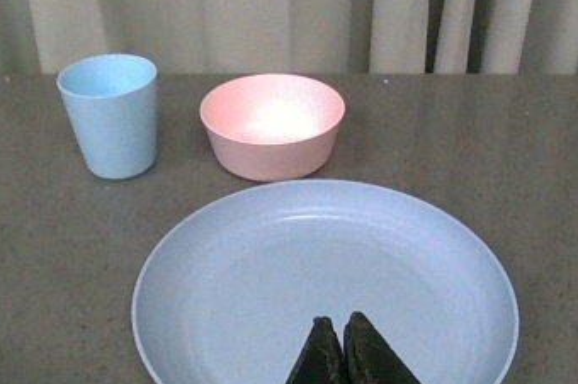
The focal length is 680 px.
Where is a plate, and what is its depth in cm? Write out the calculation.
Location: (233, 288)
Edge pixels: (133, 328), (510, 288)
Apparent span = √((510 − 133)² + (328 − 288)²) = 379 px
Real span ≈ 22.3 cm
Distance from the camera = focal length × real span / apparent span = 680 × 22.3 / 379 = 40.0 cm
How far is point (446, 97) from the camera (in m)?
0.691
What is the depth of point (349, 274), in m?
0.449
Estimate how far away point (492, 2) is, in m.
0.700
